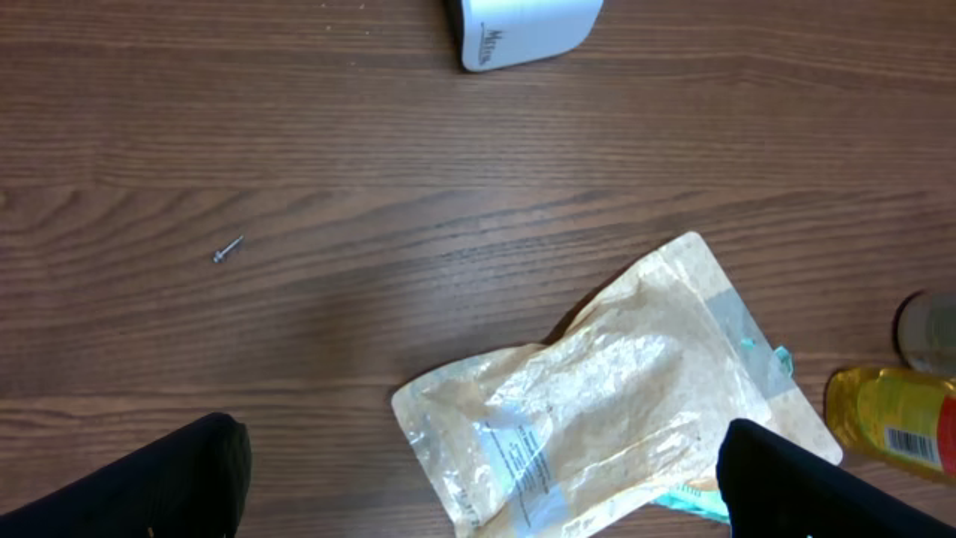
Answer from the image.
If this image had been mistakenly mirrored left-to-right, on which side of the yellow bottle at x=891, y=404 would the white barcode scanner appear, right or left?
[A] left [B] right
[B]
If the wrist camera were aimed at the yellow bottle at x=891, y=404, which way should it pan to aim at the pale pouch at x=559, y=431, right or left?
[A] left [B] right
[A]
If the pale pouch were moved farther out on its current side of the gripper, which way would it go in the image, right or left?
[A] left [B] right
[B]
